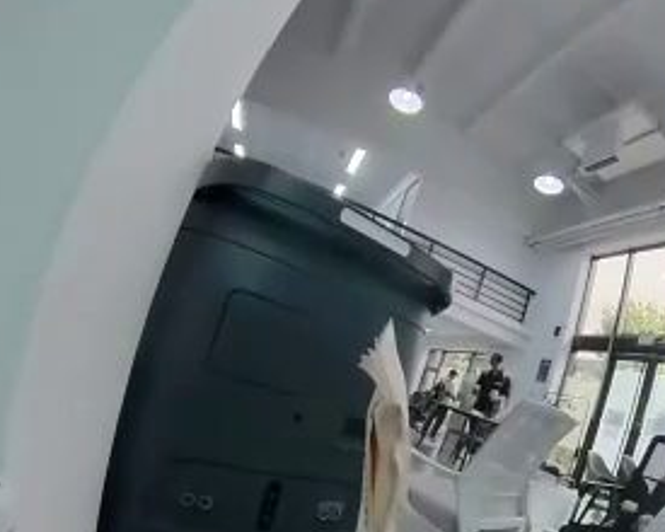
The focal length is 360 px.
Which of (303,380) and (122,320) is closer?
(122,320)

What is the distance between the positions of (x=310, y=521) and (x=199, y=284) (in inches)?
16.35

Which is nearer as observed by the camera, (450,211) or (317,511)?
(317,511)

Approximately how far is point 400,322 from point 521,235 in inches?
255.21

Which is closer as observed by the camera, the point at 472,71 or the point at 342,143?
the point at 472,71

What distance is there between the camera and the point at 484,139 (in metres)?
5.740

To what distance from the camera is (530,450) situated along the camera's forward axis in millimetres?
1045

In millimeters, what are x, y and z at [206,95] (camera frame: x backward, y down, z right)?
(-367, -174, -126)

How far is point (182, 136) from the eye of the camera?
0.351 metres

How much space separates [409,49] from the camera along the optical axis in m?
4.913

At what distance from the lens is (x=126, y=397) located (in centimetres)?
43.3

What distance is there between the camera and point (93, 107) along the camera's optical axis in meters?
0.216

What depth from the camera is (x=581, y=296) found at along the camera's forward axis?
5454mm

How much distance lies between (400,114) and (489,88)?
1.434 m

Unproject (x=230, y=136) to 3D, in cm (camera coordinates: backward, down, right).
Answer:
(-592.2, -208.6, -161.3)

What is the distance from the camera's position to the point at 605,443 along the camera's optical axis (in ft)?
12.920

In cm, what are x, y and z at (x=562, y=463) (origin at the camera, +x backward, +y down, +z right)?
(-436.7, 291.5, 355.6)

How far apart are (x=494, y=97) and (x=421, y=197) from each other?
1.891 m

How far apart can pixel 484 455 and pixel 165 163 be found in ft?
3.760

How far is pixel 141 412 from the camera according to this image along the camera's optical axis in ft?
1.423

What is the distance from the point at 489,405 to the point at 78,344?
4.824 m

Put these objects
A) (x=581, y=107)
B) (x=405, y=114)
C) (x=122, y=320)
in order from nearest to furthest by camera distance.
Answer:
(x=122, y=320), (x=581, y=107), (x=405, y=114)

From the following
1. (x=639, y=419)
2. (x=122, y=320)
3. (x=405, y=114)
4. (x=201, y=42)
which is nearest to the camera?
(x=201, y=42)
